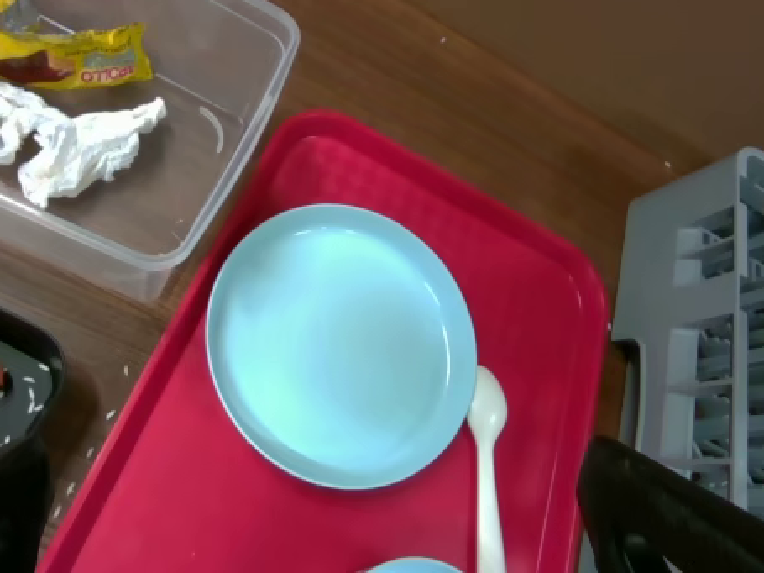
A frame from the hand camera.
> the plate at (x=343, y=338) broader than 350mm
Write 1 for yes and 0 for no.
0
